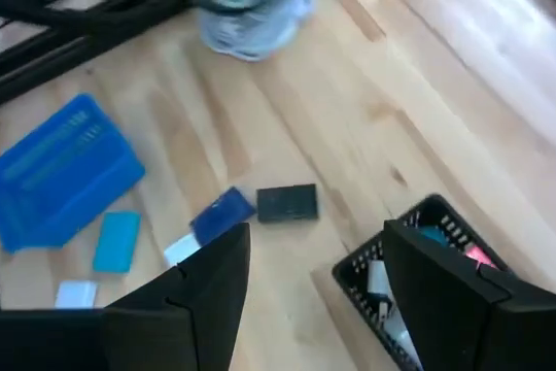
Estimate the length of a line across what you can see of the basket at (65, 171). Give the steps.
True size: about 12.0 cm
Opposite edges: (22, 139), (88, 223)
Size in the image = sqrt((88 - 22)^2 + (223 - 139)^2) = 107 px
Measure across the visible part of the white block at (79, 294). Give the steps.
True size: about 3.9 cm
Opposite edges: (57, 294), (95, 294)
Size in the image = 95 - 57 = 38 px
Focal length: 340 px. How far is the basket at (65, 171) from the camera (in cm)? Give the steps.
Depth = focal length * true size / size in the image = 340 * 12.0 / 107 = 38.1 cm
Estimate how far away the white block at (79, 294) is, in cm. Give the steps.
Depth = focal length * true size / size in the image = 340 * 3.9 / 38 = 34.9 cm
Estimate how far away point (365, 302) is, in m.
0.28
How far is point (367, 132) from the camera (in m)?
0.37
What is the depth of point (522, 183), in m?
0.32
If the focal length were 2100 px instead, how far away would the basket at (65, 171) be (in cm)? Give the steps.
Depth = focal length * true size / size in the image = 2100 * 12.0 / 107 = 235.5 cm
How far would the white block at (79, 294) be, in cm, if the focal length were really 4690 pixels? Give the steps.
Depth = focal length * true size / size in the image = 4690 * 3.9 / 38 = 481.3 cm
